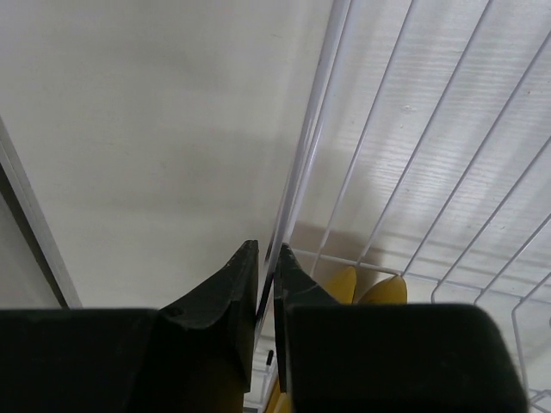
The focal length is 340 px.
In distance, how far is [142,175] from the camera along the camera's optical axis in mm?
229

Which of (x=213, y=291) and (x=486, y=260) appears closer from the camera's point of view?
(x=213, y=291)

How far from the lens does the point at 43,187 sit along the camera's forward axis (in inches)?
9.53

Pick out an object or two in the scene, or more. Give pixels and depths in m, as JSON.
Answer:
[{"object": "plate", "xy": [383, 291], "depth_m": 0.241}]

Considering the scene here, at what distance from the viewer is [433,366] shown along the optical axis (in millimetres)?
30

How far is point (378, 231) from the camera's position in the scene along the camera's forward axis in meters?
0.239

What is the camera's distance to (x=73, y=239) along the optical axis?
27.2 cm

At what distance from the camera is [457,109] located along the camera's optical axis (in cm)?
18.3

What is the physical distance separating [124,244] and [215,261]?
7.5 centimetres

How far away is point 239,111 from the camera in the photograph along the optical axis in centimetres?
19.5

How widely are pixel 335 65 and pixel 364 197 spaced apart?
8.7cm

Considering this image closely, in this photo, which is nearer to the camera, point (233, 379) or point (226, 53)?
point (233, 379)

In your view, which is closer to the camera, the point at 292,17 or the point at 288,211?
the point at 292,17

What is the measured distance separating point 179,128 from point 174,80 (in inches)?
1.14

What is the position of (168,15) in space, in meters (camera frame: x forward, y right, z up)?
(0.169, -0.055, 0.099)

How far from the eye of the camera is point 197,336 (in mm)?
44

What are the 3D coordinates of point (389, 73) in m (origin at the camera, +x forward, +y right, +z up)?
(0.176, 0.059, 0.072)

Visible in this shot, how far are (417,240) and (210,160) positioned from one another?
156 millimetres
